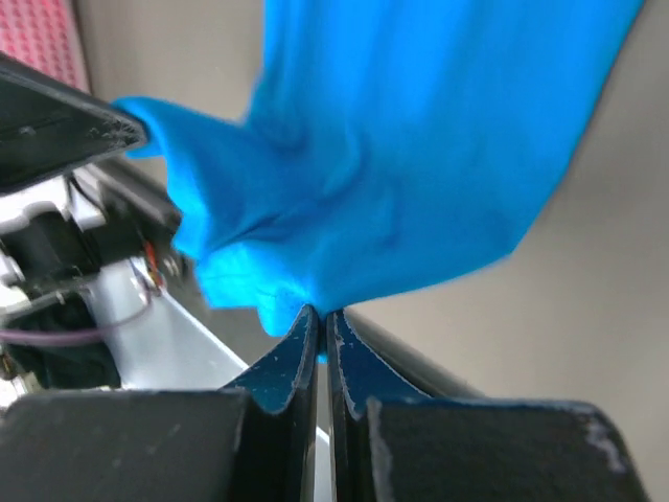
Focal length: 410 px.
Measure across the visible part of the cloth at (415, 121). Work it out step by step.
Physical size: about 21.5 cm
Edges: (174, 200), (615, 56)
Size in pixels = sqrt((615 - 174)^2 + (200 - 56)^2) = 464 px
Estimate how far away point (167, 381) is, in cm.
66.6
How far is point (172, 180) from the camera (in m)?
0.22
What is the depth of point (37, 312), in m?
0.75
